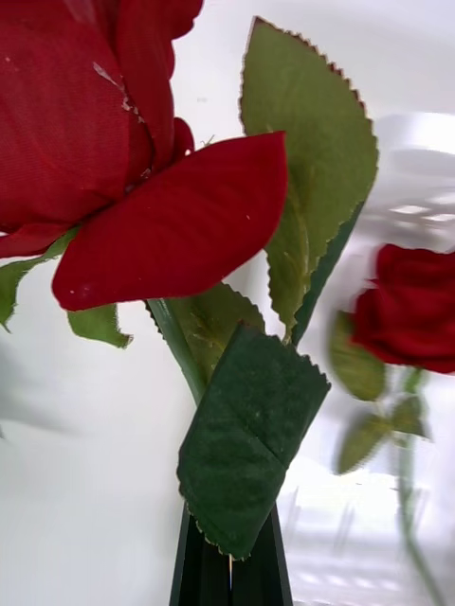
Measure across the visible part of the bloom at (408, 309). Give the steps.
True span ≈ 7.8 cm
Edge pixels: (401, 364), (416, 249)
Span in pixels = √((416 − 401)² + (364 − 249)²) = 116 px
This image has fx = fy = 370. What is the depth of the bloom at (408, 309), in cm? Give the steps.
Depth = focal length × true span ÷ span in pixels = 370 × 7.8 ÷ 116 = 24.9 cm
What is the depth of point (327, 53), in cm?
24.3
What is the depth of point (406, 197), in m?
0.219
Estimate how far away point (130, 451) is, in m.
0.286
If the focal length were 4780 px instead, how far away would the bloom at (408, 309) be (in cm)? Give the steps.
Depth = focal length × true span ÷ span in pixels = 4780 × 7.8 ÷ 116 = 321.4 cm
